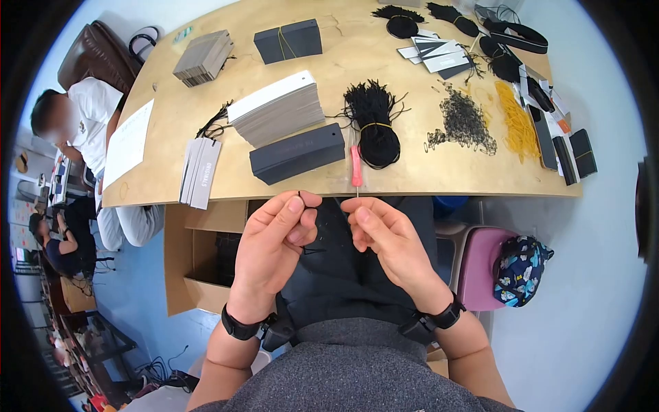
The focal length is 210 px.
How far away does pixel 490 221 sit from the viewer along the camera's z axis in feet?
2.746

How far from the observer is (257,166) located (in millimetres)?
259

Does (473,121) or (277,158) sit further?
(473,121)

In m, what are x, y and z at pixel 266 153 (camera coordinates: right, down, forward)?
(-0.084, -0.075, 0.259)

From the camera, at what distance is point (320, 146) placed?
253 millimetres

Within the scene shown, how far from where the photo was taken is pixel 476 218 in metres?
0.888

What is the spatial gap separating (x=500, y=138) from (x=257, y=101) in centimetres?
43.6

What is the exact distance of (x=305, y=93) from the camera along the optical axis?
24.9 centimetres

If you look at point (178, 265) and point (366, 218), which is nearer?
point (366, 218)

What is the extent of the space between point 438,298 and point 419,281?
46 mm

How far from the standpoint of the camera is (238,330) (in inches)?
8.67

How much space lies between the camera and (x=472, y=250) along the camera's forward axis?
1.737ft

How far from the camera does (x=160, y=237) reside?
0.724 m

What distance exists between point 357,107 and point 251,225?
24.4cm

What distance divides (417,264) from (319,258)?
0.261 metres

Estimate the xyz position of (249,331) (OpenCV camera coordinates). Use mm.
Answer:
(-107, 159, 231)

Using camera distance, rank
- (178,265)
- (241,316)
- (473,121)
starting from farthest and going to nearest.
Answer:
(178,265) → (473,121) → (241,316)

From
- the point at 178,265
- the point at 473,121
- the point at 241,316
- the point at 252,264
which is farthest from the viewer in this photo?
the point at 178,265

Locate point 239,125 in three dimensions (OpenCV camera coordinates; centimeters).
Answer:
(-12.5, -11.7, 25.3)

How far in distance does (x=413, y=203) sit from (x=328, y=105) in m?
0.296

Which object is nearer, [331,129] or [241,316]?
[241,316]

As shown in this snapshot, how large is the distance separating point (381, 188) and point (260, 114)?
20.3cm

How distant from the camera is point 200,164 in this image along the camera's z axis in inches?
12.47
